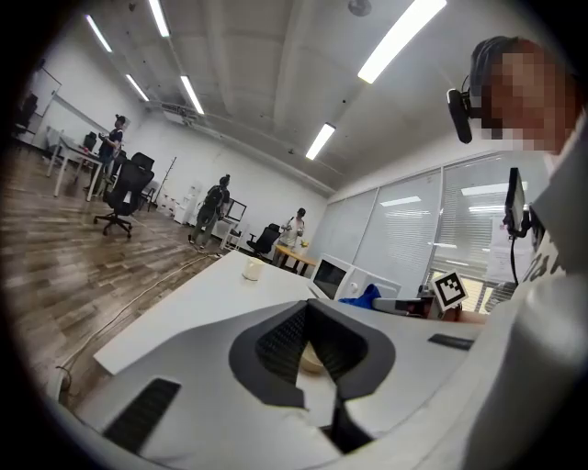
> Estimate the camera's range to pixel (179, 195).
10.2 ft
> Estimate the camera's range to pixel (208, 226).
8.3 ft
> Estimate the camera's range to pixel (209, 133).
10.2 ft
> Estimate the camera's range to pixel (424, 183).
4.4 ft
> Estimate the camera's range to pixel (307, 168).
12.6 ft
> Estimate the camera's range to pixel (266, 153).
11.2 ft
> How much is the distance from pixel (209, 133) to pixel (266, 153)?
6.3 ft
